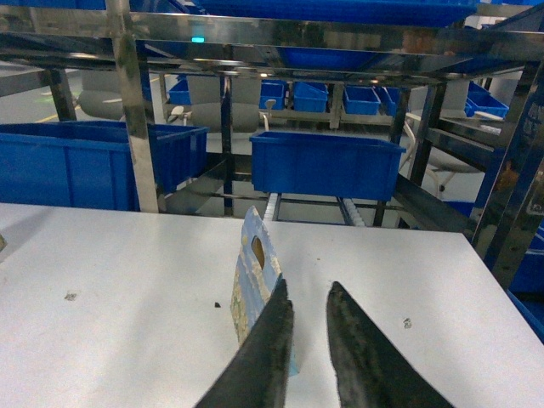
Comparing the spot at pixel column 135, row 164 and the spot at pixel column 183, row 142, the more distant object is the spot at pixel column 183, row 142.
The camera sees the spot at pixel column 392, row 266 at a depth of 559 millimetres.
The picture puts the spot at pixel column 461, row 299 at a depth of 497 millimetres.
